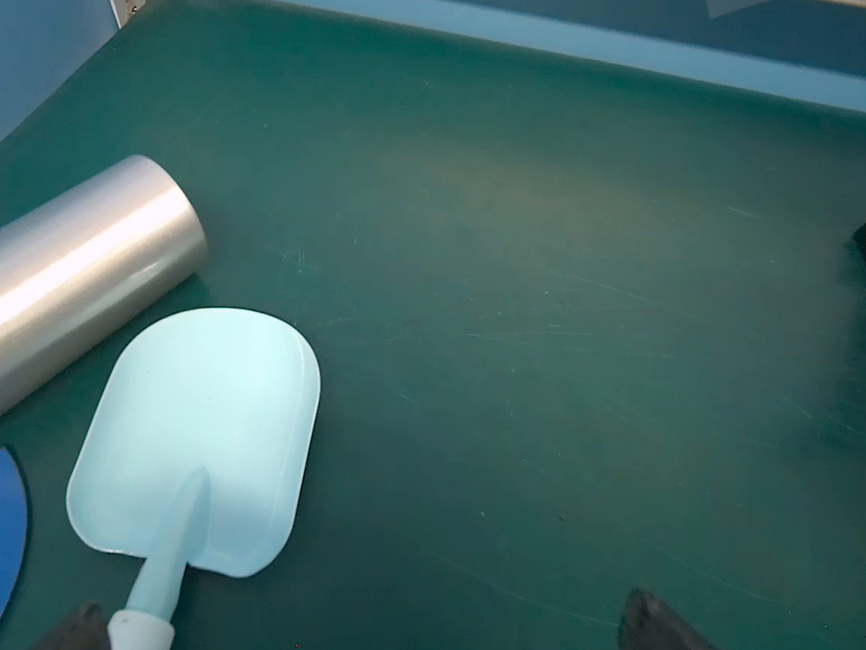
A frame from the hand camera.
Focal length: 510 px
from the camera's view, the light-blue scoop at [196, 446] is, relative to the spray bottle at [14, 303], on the right.
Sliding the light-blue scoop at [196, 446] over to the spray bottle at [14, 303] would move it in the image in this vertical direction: up.
